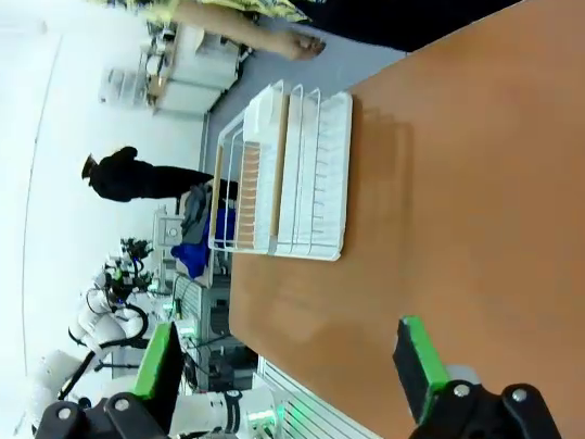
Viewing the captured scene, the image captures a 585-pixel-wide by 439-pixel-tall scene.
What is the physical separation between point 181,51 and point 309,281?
4150 millimetres

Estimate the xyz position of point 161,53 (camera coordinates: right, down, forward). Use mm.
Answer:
(-1576, -2000, 4289)

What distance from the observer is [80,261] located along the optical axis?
4.790 m

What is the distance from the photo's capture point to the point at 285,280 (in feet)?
2.967

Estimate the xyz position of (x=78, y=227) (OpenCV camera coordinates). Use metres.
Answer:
(-2.886, 0.090, 4.792)

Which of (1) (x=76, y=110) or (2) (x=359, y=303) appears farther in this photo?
(1) (x=76, y=110)

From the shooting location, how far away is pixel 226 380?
2.321 meters

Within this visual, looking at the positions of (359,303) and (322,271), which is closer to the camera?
(359,303)

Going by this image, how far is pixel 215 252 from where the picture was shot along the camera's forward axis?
82.06 inches

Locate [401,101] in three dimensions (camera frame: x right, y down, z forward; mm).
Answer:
(173, -190, 599)

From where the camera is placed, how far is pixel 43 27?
14.638 ft

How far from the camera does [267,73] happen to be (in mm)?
3971

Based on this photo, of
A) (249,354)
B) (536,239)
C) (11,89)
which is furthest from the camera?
(11,89)

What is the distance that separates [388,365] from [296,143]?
451 mm

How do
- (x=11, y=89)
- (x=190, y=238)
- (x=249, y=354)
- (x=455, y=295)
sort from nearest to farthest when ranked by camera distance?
(x=455, y=295)
(x=190, y=238)
(x=249, y=354)
(x=11, y=89)

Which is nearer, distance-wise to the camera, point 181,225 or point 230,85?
point 181,225

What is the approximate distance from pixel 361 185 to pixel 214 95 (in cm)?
477.2

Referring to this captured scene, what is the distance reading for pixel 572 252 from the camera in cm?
31.9

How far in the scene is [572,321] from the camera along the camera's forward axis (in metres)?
0.307

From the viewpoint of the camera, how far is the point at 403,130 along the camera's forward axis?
1.929 ft

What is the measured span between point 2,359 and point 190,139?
13.794 feet

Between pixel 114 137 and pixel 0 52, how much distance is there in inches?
89.97

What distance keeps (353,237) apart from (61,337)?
5.325 meters
